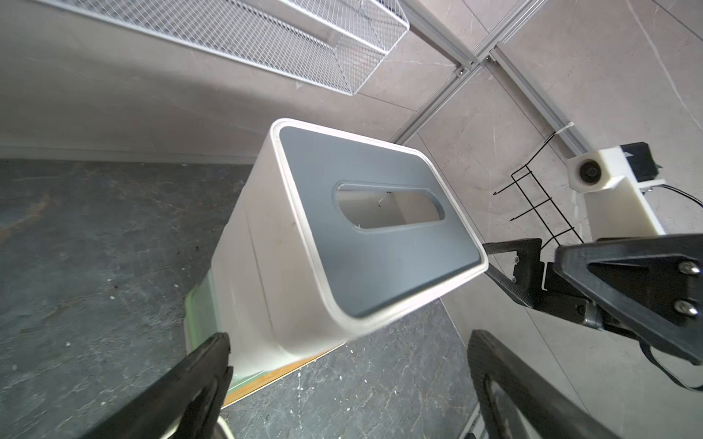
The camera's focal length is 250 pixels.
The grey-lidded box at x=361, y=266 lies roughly 39 millimetres from the fingertips.
